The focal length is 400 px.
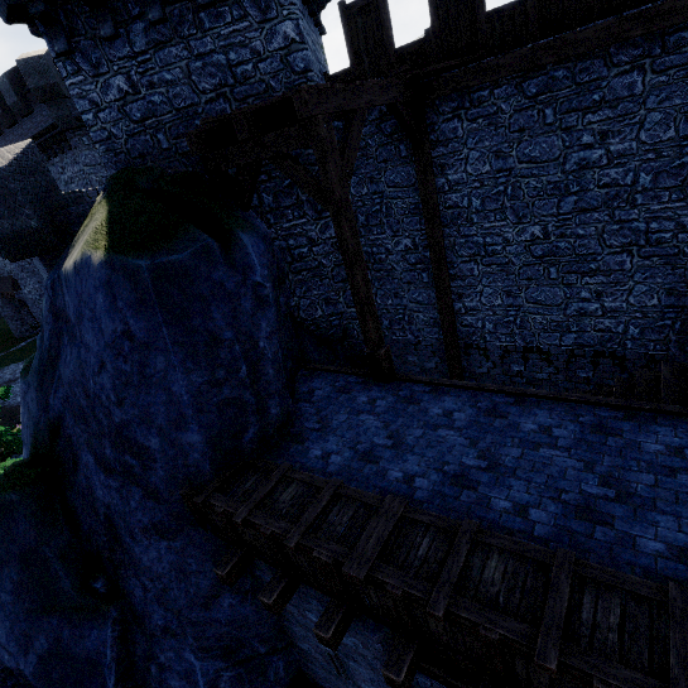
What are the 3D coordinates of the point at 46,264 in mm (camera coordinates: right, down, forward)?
(-7115, -1895, 10030)

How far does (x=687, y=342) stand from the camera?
304 inches

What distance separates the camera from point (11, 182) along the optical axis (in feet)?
28.6

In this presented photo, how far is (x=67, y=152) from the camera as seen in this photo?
23.9m

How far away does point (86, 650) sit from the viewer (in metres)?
7.84

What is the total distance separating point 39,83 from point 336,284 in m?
21.8

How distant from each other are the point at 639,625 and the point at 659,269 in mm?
6510

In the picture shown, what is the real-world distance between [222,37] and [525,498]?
9.48 m

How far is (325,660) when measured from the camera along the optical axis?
735cm

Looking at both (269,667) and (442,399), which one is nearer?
(442,399)

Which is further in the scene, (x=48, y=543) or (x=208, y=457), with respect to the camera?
(x=48, y=543)

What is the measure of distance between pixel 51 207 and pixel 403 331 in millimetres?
9009

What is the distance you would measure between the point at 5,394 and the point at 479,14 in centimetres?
1838

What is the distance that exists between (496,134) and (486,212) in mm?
1507

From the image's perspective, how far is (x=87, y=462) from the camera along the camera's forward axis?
7.95m

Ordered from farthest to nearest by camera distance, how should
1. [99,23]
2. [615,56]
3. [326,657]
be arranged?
[99,23]
[326,657]
[615,56]

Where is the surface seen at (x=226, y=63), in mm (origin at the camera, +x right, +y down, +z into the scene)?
(-2280, -5477, 8096)

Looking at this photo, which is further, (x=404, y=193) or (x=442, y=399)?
(x=404, y=193)

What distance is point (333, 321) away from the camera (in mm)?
10421

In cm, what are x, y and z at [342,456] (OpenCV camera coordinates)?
(-1, 179, 639)

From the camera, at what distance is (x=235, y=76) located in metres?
8.18

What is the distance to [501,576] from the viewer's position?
410cm

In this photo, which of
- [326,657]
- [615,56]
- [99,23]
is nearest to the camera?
[615,56]
